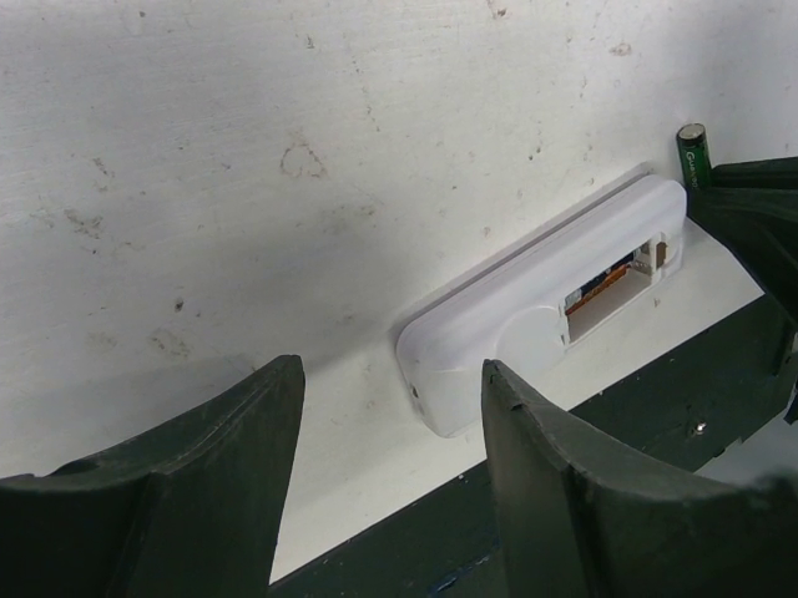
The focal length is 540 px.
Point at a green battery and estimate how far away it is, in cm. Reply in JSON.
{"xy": [693, 152], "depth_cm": 21.9}
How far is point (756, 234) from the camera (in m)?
0.211
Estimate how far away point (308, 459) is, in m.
0.181
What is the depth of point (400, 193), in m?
0.161
